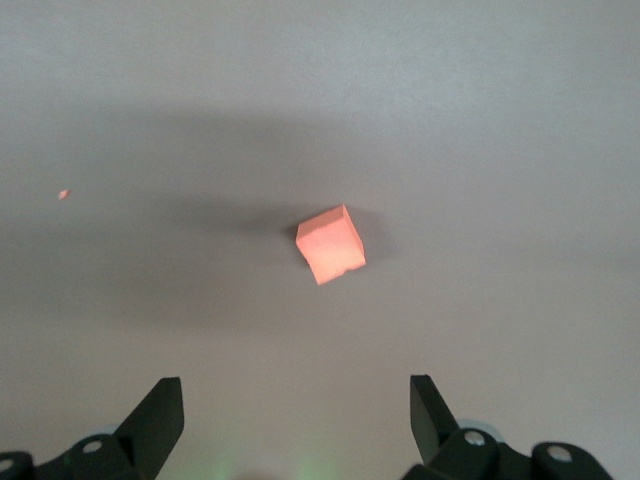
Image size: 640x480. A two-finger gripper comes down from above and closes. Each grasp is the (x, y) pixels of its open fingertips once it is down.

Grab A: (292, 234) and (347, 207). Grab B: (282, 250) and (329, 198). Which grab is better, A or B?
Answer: A

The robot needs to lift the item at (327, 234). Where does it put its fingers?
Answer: [[300, 255], [362, 227]]

